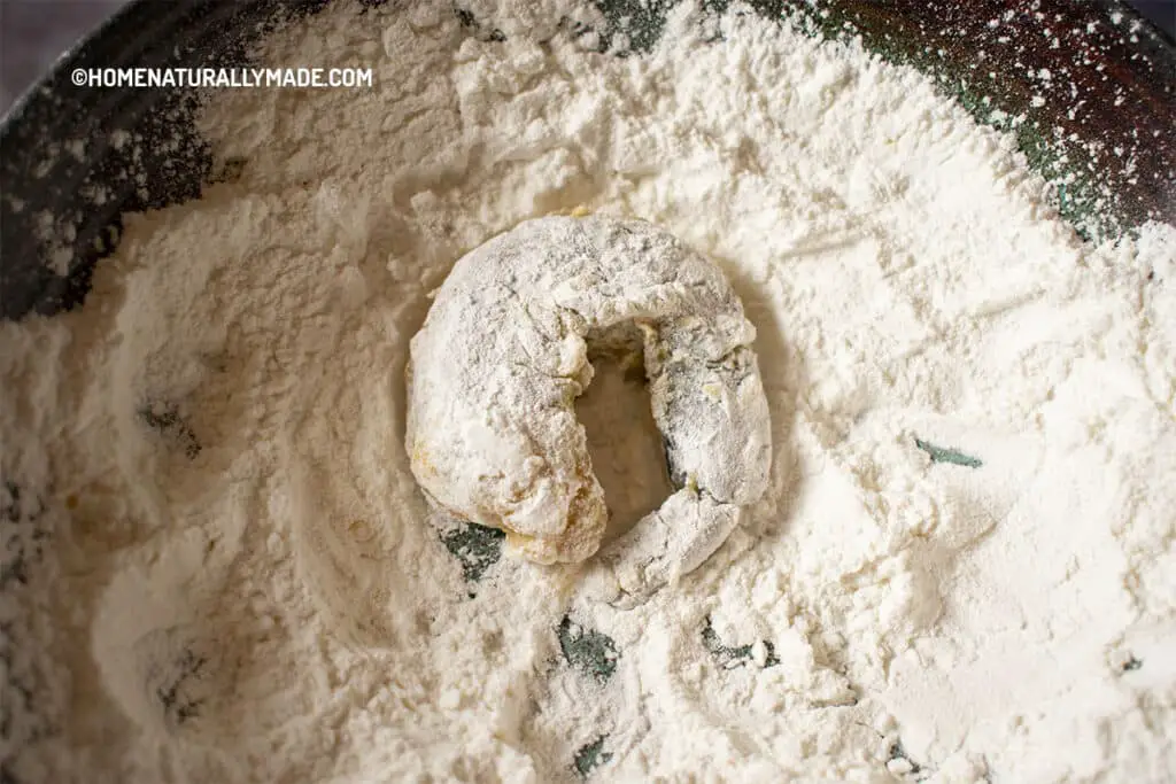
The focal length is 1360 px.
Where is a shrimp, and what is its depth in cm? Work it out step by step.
Location: (540, 375)
Edges: (438, 297), (755, 498)
Apparent span = √((755 − 438)² + (498 − 297)²) = 375 px
True span ≈ 5.5 cm
Distance = focal length × true span ÷ apparent span = 1360 × 5.5 ÷ 375 = 19.9 cm
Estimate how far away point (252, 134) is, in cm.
19.7
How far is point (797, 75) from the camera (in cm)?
21.2
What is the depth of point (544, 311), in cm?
19.8
